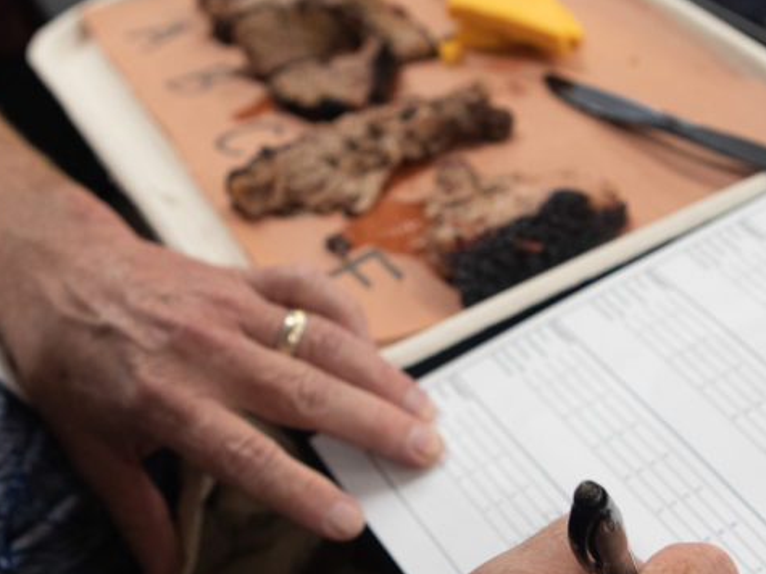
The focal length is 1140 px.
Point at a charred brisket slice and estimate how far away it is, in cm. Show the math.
Pixel: (363, 155)
Endpoints: (231, 197), (505, 108)
Apparent span = sqrt((505 - 231)**2 + (197 - 108)**2) = 288 px
Real span ~ 14.6 cm
Depth = focal length * real span / apparent span = 1140 * 14.6 / 288 = 57.8 cm
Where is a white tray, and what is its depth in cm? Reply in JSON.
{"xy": [199, 220], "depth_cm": 57.2}
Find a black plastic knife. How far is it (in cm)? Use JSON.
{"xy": [689, 133], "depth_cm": 55.9}
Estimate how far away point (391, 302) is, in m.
0.521
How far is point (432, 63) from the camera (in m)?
0.650
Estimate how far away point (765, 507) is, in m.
0.420
